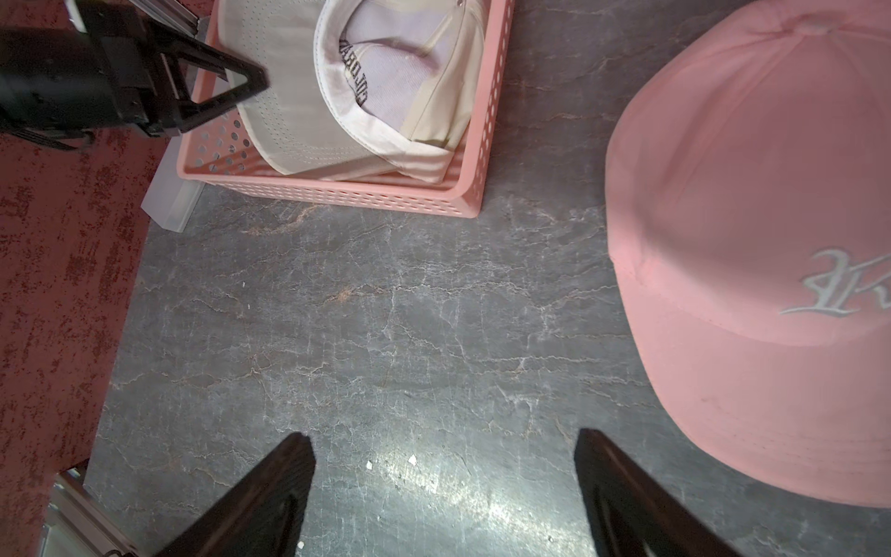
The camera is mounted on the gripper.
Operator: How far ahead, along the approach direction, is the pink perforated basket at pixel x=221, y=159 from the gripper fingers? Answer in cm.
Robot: The pink perforated basket at pixel x=221, y=159 is 32.1 cm ahead.
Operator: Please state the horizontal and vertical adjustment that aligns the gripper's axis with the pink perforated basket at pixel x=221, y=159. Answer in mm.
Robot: Aligning the claw with the pink perforated basket at pixel x=221, y=159 in the gripper's own frame takes 262 mm left and 35 mm up.
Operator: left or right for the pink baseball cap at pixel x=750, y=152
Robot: Confirmed: right.
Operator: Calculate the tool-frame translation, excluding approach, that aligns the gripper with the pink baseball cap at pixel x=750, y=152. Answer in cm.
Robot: Aligning the claw with the pink baseball cap at pixel x=750, y=152 in the tool frame takes 14.8 cm right and 6.9 cm up.
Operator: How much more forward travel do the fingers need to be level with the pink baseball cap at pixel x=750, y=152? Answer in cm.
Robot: 9.7 cm in the pointing direction.
